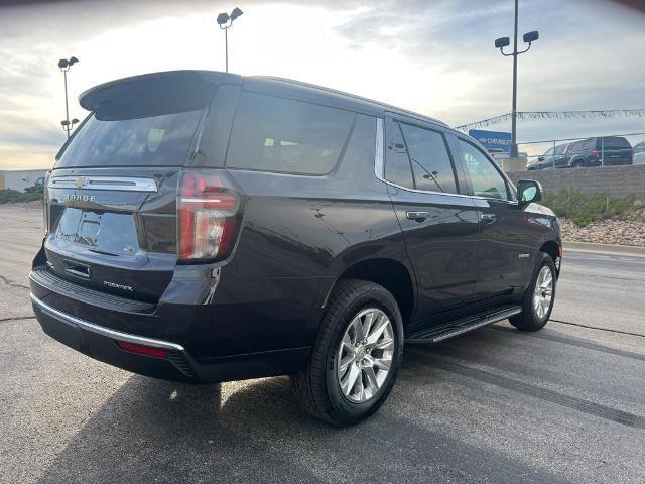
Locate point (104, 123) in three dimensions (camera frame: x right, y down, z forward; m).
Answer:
(-1.34, -0.73, 3.21)

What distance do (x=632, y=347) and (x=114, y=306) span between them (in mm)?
4609

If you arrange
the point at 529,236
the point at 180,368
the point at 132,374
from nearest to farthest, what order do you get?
the point at 180,368 → the point at 132,374 → the point at 529,236

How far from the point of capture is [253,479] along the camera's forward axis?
254cm

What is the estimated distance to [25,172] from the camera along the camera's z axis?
69250mm

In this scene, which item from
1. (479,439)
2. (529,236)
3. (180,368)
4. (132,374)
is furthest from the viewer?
(529,236)

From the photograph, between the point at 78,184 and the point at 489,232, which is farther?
the point at 489,232

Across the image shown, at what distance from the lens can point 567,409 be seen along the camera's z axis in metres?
3.45

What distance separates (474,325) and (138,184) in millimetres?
2752

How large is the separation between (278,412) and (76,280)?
1442 mm

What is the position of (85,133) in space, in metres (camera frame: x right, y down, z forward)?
(-1.52, -0.69, 3.34)

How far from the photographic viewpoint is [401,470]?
2650 millimetres

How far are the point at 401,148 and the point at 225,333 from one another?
1883 millimetres

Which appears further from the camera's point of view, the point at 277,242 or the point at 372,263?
the point at 372,263

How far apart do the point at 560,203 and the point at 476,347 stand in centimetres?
1688

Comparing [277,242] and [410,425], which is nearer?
[277,242]

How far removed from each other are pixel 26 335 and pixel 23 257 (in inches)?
239

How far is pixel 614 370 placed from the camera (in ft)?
13.9

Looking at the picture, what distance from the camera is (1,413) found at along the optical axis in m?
3.21

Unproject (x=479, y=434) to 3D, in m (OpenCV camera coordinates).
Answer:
(0.92, 1.13, 3.07)

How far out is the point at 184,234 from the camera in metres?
2.46

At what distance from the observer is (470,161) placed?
4488mm

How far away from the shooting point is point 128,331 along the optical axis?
99.7 inches
